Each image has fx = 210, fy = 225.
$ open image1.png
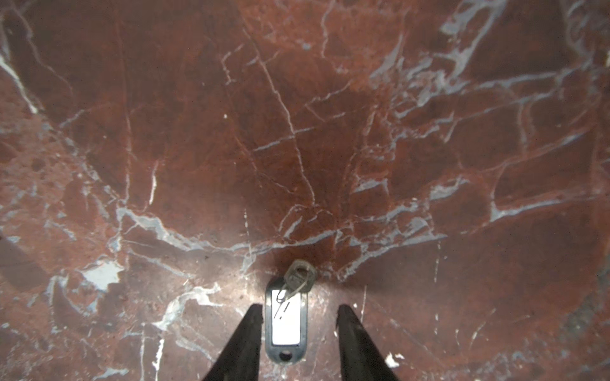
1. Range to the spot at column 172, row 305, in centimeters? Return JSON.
{"value_cm": 11.4}
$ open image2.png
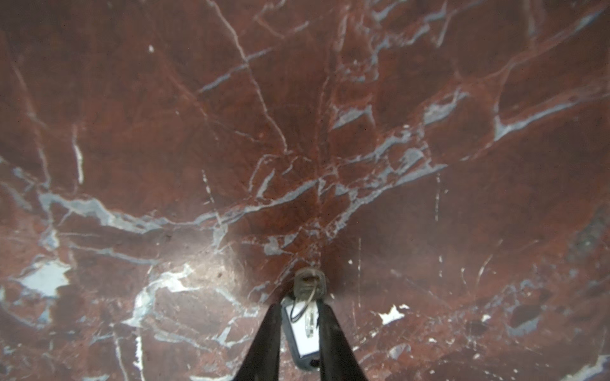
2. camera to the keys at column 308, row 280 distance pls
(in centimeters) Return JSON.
{"value_cm": 9.9}
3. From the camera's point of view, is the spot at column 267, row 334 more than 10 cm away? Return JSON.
{"value": false}
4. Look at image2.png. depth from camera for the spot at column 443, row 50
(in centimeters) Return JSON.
{"value_cm": 7.8}
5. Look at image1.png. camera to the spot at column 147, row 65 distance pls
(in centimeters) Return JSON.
{"value_cm": 9.4}
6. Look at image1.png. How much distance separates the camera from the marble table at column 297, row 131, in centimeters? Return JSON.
{"value_cm": 9.8}
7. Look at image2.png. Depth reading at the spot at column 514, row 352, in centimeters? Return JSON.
{"value_cm": 12.1}
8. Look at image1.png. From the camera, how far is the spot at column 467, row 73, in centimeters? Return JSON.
{"value_cm": 9.3}
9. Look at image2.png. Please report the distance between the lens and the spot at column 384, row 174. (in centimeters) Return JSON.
{"value_cm": 8.9}
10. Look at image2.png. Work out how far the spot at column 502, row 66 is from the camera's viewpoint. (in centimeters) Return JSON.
{"value_cm": 8.1}
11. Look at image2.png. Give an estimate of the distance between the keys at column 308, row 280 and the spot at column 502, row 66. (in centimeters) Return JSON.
{"value_cm": 11.1}
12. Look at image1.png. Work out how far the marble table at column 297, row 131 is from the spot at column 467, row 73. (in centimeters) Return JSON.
{"value_cm": 7.7}
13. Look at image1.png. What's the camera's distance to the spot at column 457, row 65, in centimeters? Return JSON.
{"value_cm": 9.2}
